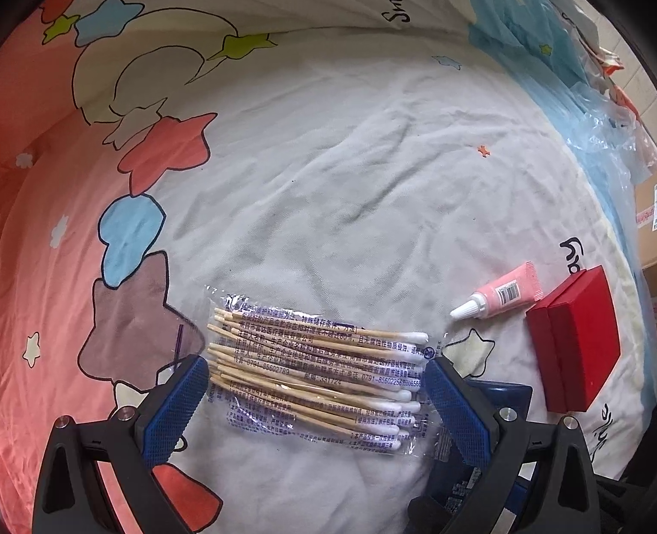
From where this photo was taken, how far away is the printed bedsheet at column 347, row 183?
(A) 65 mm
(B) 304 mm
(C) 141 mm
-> C
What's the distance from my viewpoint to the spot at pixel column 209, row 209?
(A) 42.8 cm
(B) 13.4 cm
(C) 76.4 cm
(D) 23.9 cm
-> B
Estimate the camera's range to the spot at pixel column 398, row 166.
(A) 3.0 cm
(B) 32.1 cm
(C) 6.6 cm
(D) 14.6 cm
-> D
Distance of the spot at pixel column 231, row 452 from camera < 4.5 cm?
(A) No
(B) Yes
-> A
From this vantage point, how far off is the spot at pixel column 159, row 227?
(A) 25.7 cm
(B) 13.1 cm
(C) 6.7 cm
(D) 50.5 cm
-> B
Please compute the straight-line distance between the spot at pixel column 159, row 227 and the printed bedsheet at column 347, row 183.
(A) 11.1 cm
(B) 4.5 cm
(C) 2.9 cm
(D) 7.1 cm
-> A
